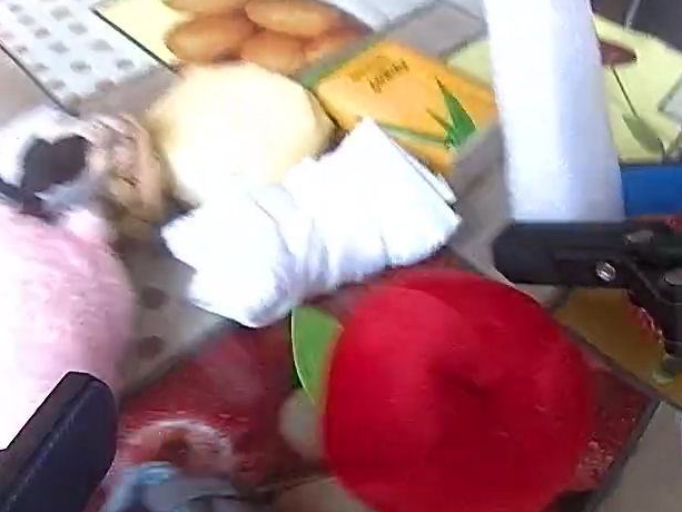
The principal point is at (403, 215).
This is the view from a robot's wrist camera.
In inches, what is the displacement from the camera's optical center to the red plush? Use the axes x forward, y left, z up.

(6.0, -0.6, -1.8)

